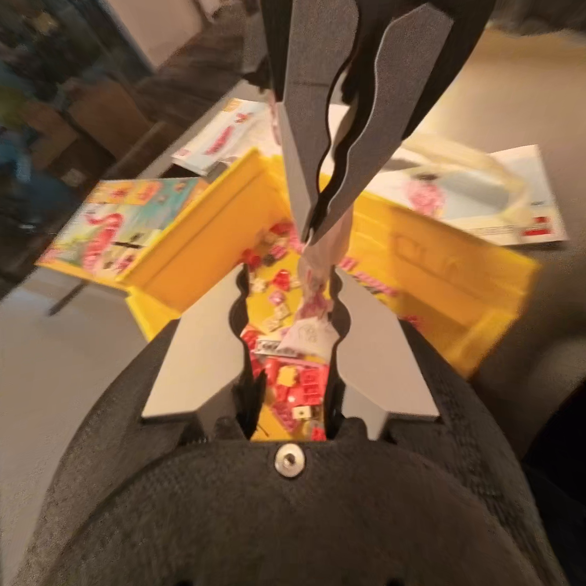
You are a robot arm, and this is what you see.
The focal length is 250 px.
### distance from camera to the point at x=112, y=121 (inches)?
85

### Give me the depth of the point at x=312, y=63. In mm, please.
94

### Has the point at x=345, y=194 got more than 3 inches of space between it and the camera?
Yes

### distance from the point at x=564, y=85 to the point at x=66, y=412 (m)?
0.76

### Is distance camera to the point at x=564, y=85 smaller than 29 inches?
Yes

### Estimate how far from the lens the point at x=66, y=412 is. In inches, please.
13

